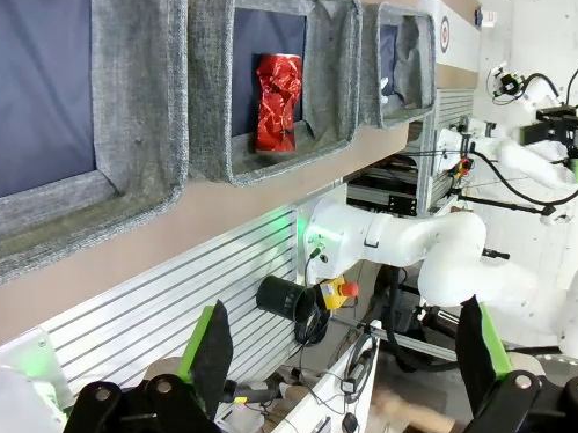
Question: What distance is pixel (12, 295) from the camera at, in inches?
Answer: 12 inches

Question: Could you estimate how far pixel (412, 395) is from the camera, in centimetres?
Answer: 329 centimetres

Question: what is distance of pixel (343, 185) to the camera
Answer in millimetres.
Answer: 1090 millimetres

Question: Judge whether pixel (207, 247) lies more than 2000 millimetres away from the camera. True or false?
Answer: false

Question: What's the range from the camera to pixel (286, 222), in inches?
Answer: 36 inches

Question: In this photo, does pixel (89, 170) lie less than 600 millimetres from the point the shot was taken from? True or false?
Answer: true

